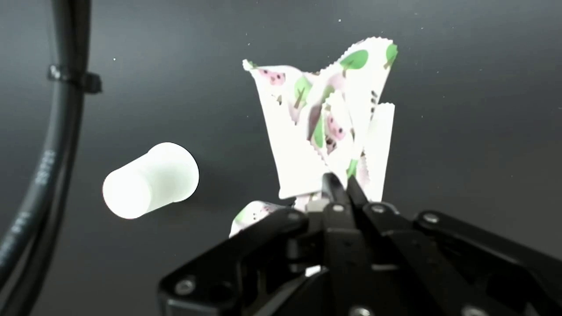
In camera coordinates, the cloth located at (307,131) has a depth of 0.165 m.
From the lens, the surface at (384,27) is about 0.405 m away.
Along the camera's viewing axis, the surface at (298,219) is 0.119 m out.
From the viewpoint of this photo, the surface at (275,34) is 0.425 m away.
Of the surface at (474,93) and the surface at (348,303), the more distant from the viewpoint is the surface at (474,93).
The Euclidean distance from the surface at (298,219) to the cloth located at (307,131) measures 0.059 m.
The surface at (530,136) lies at roughly 0.406 m from the camera.
The camera depth at the surface at (175,244) is 0.510 m.
